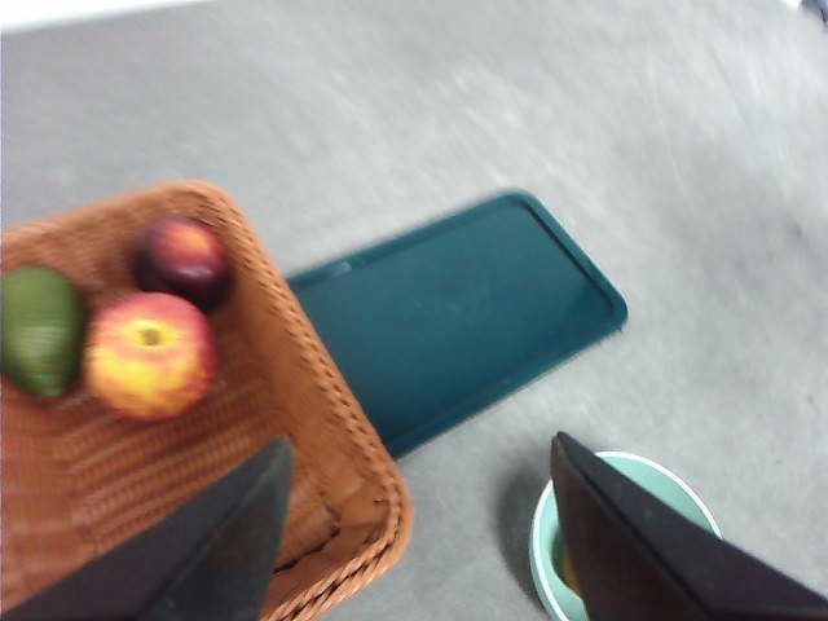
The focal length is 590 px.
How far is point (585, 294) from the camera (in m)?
0.504
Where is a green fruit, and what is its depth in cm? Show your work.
Location: (39, 330)
Edge pixels: (43, 267), (43, 396)
Size in pixels = 396 - 267 = 129 px
Physical size ≈ 7.8 cm
Distance from the camera = focal length * physical size / size in pixels = 590 * 7.8 / 129 = 35.7 cm
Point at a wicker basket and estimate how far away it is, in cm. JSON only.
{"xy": [260, 428], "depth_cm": 38.7}
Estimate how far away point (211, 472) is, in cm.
36.8
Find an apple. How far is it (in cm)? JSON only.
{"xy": [149, 353], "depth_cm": 33.0}
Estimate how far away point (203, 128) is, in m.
0.528
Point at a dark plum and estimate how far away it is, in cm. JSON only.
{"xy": [185, 259], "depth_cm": 37.3}
